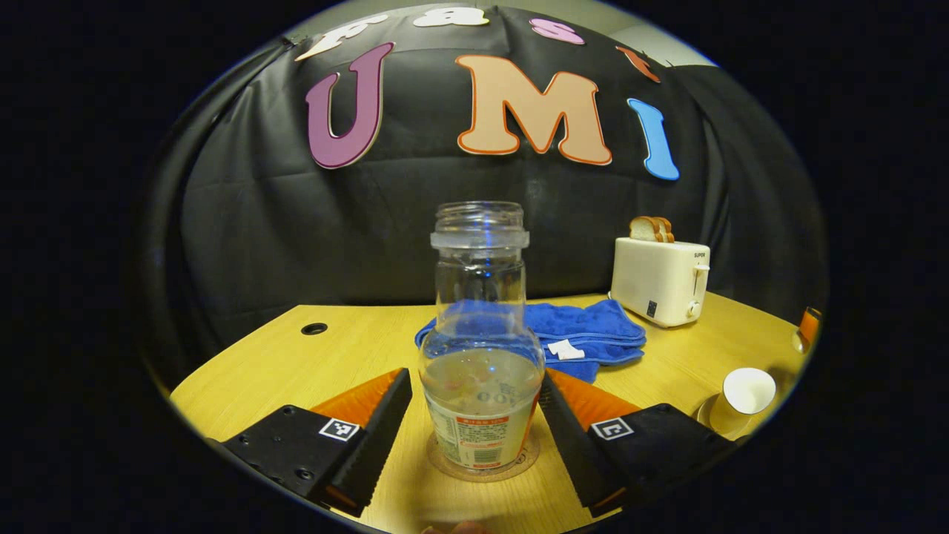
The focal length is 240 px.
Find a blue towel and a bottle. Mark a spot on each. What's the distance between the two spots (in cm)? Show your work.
Blue towel: pixel (601, 332), depth ≈ 29.1 cm
Bottle: pixel (483, 353), depth ≈ 9.4 cm
Difference in the image plane ≈ 18.6 cm
Depth difference = 29.1 − 9.4 = 19.7 cm
Distance = √(difference in the image plane² + depth difference²) = √(18.6² + 19.7²) = 27.1 cm
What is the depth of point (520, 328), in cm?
10.4
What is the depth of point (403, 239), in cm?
42.1
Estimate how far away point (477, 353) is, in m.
0.094
